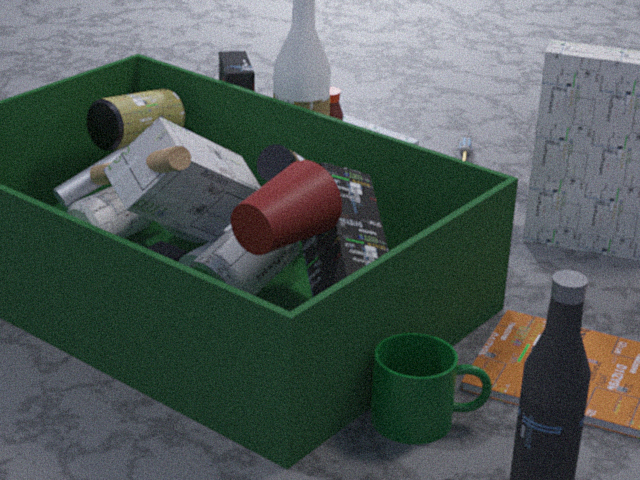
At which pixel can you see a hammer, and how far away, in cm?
[97,176], 155.0 cm

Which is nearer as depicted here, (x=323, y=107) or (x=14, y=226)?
(x=14, y=226)

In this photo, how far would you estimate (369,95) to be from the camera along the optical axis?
6.905ft

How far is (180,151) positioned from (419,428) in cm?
36.8

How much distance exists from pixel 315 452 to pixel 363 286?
0.171 m

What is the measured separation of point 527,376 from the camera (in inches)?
44.79

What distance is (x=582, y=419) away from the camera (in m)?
1.151

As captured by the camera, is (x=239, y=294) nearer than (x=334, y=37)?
Yes

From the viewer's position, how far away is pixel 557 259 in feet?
5.318

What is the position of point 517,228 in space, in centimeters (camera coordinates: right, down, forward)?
(26.2, -1.5, 169.4)

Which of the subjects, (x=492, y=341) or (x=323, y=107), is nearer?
(x=492, y=341)

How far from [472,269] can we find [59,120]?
59.7 centimetres

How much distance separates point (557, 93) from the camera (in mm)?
1559

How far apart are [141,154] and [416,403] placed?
401 millimetres

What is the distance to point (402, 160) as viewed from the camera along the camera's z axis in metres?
1.514

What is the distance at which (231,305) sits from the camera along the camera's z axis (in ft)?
3.912

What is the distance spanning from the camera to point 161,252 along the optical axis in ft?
4.961

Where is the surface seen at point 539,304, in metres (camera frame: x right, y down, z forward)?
(0.261, 0.077, 1.520)

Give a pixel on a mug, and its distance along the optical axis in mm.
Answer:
[419, 398], 1242 mm
